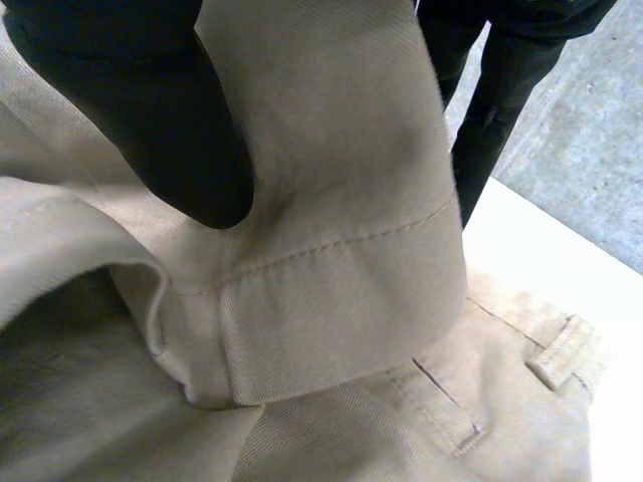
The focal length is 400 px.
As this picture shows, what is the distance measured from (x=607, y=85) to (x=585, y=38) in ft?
0.210

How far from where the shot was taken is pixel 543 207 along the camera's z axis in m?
0.523

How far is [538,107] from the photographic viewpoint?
51.3 cm

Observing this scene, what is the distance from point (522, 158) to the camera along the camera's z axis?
1.746 ft

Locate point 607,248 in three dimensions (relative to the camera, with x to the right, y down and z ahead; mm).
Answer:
(354, 13, 480)

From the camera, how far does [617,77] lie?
1.488ft

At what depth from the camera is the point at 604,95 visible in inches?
18.25

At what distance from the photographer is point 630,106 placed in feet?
1.473

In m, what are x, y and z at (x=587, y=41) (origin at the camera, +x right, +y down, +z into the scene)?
(0.322, -0.235, 0.469)

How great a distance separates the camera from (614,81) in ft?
1.497

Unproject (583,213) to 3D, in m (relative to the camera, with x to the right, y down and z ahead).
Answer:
(0.333, -0.031, 0.493)

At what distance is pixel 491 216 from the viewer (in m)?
0.474

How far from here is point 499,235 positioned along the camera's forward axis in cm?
44.6
